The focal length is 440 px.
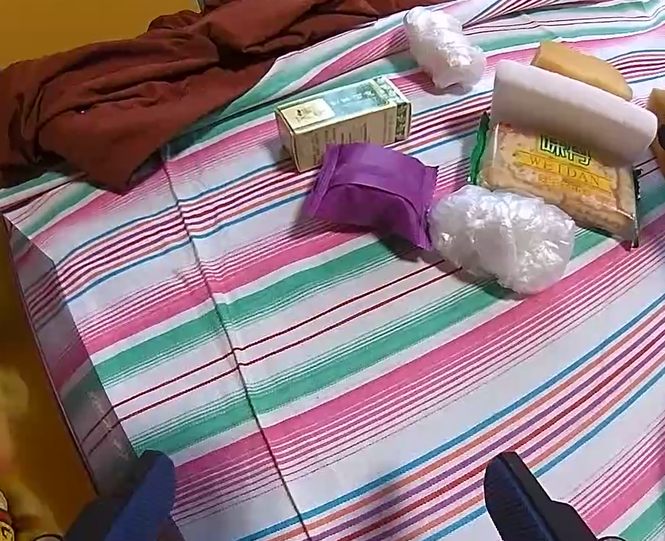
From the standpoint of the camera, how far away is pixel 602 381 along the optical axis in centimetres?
17.3

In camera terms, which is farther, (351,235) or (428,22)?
(428,22)

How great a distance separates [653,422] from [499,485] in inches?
4.99

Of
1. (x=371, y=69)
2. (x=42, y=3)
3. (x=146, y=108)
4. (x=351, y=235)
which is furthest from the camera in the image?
(x=42, y=3)

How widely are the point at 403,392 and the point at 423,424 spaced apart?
0.016m

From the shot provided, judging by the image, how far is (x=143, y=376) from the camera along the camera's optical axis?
0.619 feet

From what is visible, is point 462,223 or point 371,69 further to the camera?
point 371,69

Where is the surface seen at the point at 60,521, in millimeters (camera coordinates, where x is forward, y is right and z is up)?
(154, -130, -113)

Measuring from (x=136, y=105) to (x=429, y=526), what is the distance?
286mm

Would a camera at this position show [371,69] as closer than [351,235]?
No

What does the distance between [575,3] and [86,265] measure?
51.4cm

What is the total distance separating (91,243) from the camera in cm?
23.3

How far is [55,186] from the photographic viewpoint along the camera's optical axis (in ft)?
0.879

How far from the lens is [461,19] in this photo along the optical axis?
31.7 centimetres

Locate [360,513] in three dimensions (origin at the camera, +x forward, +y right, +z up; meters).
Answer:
(0.152, 0.011, -0.094)

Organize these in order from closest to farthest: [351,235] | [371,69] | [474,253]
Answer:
1. [474,253]
2. [351,235]
3. [371,69]

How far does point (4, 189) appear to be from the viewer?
0.273 metres

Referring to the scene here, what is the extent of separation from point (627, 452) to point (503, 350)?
3.04 inches

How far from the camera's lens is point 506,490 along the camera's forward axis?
0.300ft

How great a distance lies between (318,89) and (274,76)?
0.104ft

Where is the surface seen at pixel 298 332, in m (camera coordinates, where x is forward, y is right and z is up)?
(0.197, -0.015, -0.028)

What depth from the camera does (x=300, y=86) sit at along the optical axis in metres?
0.286

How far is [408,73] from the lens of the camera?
0.971ft
